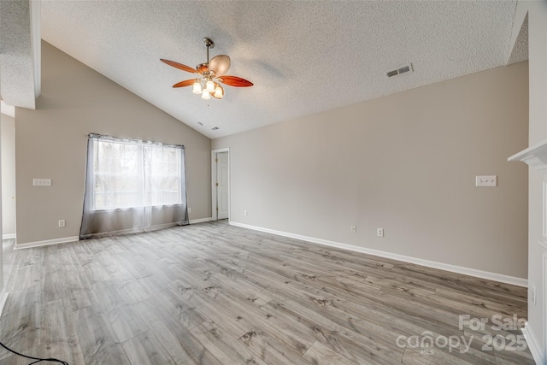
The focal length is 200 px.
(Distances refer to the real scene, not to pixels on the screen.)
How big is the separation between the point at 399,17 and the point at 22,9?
3.39m

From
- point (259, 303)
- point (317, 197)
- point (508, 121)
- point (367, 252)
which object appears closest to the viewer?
point (259, 303)

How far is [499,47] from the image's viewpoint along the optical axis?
7.02ft

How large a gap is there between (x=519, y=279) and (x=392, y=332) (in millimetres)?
1895

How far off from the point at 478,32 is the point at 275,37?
7.01ft

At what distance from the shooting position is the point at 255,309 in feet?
6.07

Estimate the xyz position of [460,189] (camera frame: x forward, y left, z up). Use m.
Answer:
(2.54, -2.34, -0.09)

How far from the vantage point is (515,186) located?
2256 mm

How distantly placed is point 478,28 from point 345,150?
1.93 metres

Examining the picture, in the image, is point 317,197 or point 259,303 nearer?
point 259,303

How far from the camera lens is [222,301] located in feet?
6.47

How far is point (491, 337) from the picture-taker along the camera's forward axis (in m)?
1.50

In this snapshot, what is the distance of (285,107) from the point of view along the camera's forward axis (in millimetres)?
3912

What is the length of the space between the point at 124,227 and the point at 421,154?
591 centimetres

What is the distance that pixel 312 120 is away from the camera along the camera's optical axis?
154 inches

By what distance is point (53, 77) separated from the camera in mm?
3809

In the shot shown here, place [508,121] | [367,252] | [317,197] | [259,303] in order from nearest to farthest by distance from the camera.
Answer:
[259,303] < [508,121] < [367,252] < [317,197]

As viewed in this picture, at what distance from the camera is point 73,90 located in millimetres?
4004

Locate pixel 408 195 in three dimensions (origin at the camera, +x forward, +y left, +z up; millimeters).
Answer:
(2891, -1916, -182)

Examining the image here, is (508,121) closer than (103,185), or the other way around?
(508,121)

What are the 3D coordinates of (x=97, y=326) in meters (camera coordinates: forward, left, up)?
(1.62, 1.41, -1.15)

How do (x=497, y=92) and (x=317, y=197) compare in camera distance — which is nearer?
(x=497, y=92)

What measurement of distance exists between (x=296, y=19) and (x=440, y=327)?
3257 mm
